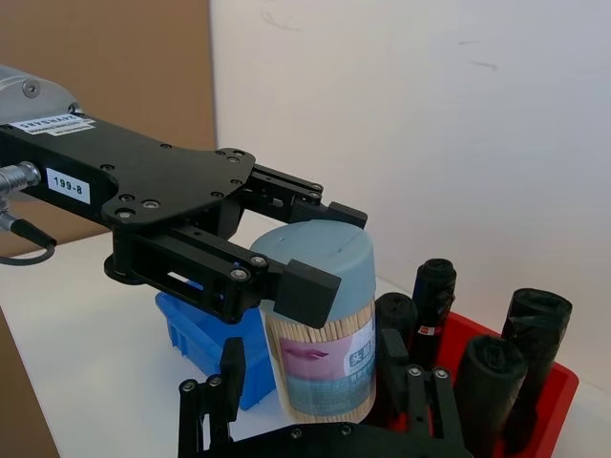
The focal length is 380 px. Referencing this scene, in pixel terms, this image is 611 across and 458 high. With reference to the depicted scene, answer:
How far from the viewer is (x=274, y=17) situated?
0.657m

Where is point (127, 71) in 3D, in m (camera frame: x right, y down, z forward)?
(-0.334, -0.300, 0.706)

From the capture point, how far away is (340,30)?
57.3cm

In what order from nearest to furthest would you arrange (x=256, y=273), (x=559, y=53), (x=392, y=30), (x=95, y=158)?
(x=256, y=273) → (x=95, y=158) → (x=559, y=53) → (x=392, y=30)

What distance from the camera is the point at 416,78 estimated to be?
510 millimetres

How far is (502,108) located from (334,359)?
42.5 cm

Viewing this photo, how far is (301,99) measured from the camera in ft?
2.195

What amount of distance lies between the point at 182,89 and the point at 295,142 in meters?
0.285

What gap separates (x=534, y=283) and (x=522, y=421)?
18.3 cm

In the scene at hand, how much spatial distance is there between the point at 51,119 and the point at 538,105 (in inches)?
18.17

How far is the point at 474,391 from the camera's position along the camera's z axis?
266 millimetres

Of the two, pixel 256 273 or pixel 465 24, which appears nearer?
pixel 256 273

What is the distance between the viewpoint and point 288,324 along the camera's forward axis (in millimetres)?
139

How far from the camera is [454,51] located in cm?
46.7

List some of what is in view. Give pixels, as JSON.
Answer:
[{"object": "swab tub", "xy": [324, 325]}]

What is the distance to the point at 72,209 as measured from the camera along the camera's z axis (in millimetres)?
150

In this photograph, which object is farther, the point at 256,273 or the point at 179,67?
the point at 179,67

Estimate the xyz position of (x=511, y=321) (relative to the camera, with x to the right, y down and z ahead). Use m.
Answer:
(0.183, 0.081, 0.330)
